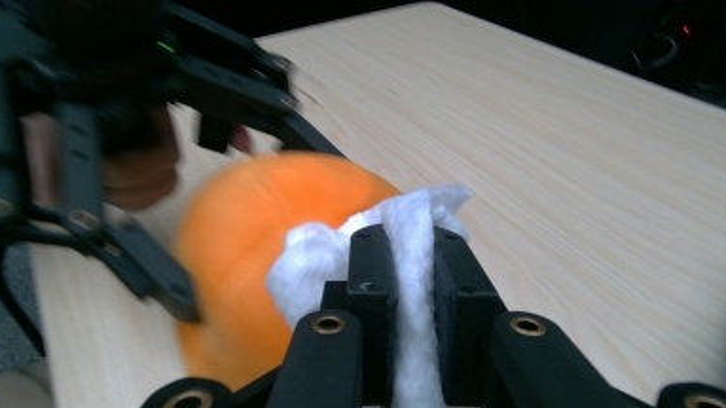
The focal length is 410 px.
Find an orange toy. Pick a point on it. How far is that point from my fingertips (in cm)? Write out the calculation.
Where the fingertips would meet: at (394, 251), depth ~ 11.2 cm
Orange toy: at (277, 192), depth ~ 12.4 cm
Forward = object depth - fingertip depth = 12.4 - 11.2 = 1.2 cm
Right of the fingertips ~ -3.4 cm
Down from the fingertips ~ -1.7 cm
Distance = sqrt(forward**2 + right**2 + down**2) = sqrt(1.2**2 + (-3.4)**2 + (-1.7)**2) = 4.0 cm
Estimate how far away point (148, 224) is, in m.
0.292
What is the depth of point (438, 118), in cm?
40.3
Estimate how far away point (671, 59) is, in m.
1.540
